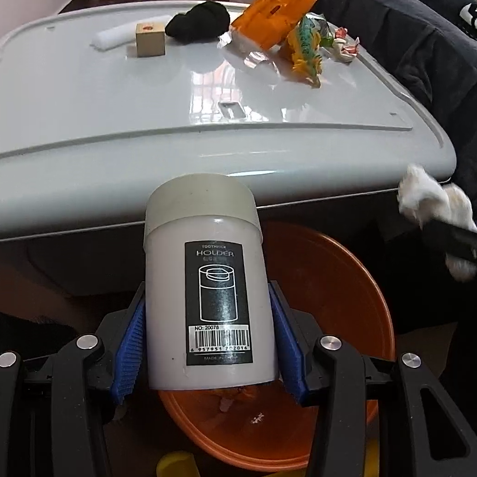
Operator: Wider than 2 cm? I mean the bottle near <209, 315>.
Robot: Yep
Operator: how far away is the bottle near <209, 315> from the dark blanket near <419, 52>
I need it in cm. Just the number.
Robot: 49.4
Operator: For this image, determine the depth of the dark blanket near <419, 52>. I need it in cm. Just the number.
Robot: 29.5
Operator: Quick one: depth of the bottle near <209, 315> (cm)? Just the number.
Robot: 8.0
